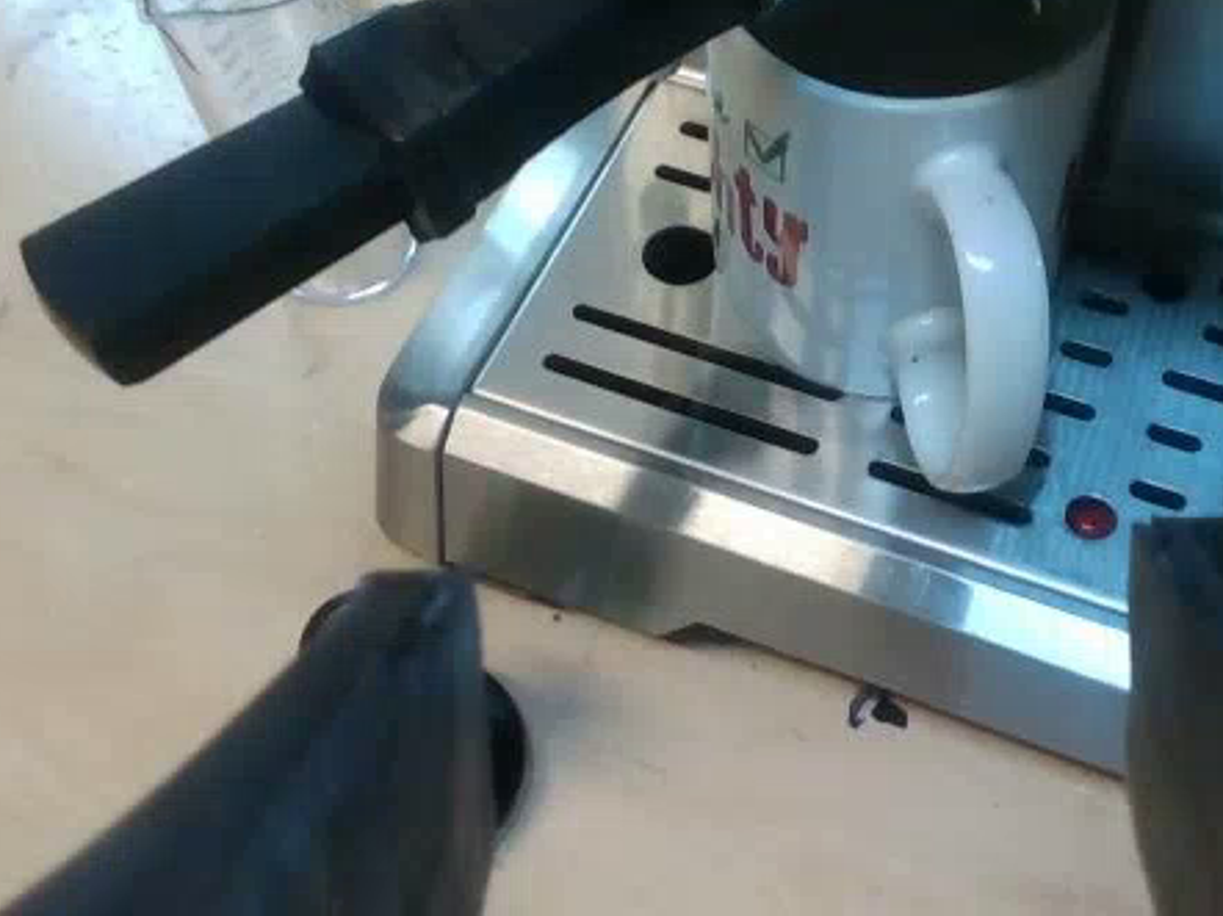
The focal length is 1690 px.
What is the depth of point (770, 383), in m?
0.381
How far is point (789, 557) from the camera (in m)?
0.357
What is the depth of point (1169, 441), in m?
0.376
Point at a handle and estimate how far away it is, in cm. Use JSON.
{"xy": [969, 369], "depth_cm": 30.5}
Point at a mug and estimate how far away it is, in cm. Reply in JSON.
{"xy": [884, 222], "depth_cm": 32.9}
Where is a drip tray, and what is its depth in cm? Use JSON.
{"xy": [646, 474], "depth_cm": 36.7}
